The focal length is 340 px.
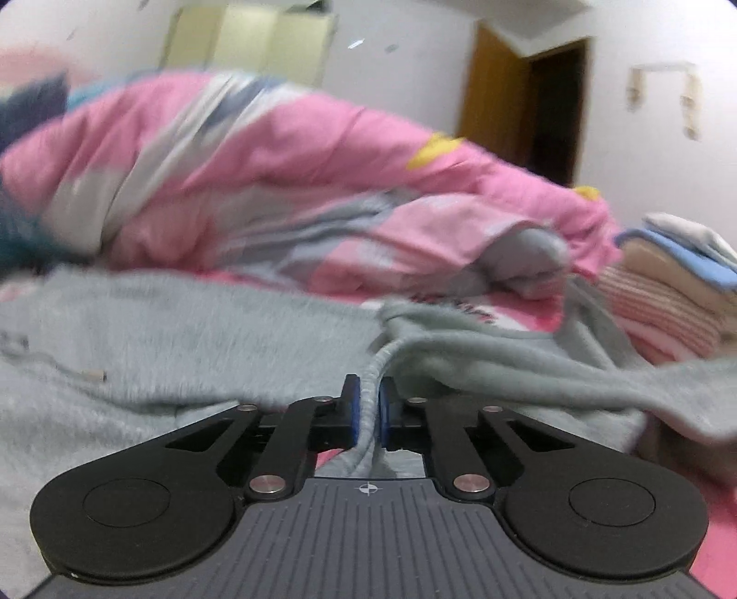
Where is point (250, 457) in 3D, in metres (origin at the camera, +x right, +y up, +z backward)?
(-0.031, -0.040, -0.078)

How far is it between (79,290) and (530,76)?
2850 mm

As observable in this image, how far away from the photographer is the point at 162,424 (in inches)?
6.22

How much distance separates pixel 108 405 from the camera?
156mm

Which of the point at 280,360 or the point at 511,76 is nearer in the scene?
the point at 280,360

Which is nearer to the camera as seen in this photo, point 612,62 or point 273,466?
point 273,466

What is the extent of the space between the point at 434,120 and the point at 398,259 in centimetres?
228.2

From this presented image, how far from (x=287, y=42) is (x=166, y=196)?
6.360 feet

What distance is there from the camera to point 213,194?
395 mm

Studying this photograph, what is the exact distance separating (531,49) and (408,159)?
251.0 cm

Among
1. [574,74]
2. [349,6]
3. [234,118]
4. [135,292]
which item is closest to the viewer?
[135,292]

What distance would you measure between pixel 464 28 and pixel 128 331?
2.976 meters

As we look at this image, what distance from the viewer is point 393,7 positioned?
6.215 ft

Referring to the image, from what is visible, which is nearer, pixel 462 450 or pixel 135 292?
pixel 462 450

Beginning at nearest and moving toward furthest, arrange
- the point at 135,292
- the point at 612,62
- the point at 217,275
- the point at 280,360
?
the point at 280,360 → the point at 135,292 → the point at 217,275 → the point at 612,62

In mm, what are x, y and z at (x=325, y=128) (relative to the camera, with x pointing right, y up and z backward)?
(-62, 242, -434)

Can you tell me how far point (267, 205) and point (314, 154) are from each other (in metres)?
0.095

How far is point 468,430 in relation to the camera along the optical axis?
86 millimetres

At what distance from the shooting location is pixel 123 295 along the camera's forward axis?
0.978 feet

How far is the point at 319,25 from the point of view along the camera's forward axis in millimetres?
1859

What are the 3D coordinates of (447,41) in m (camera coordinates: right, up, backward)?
(0.601, 2.011, -2.055)

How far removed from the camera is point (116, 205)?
1.030ft

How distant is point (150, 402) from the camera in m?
0.168
